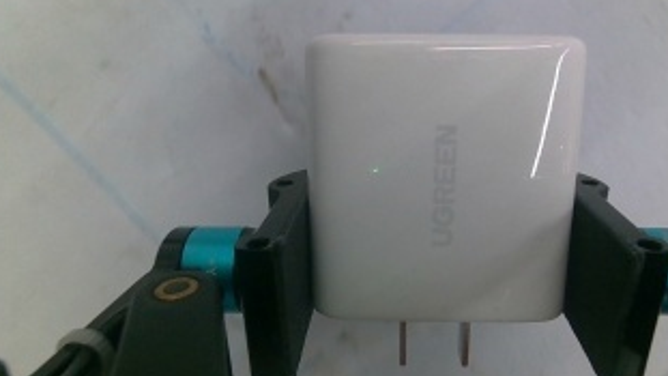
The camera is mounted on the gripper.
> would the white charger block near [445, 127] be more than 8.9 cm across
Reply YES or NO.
NO
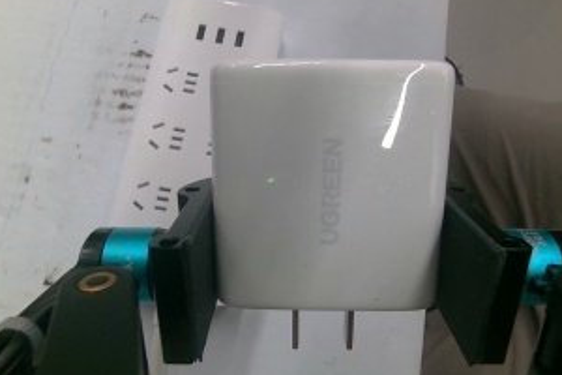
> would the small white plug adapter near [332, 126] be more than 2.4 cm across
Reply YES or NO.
YES
